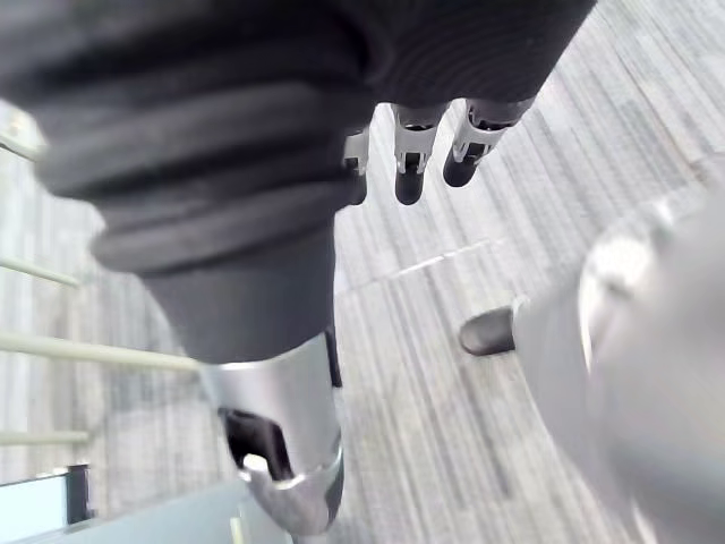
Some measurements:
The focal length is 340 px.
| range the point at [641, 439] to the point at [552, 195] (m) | 0.50 |
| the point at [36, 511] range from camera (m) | 0.65 |
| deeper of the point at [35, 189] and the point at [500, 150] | point at [35, 189] |
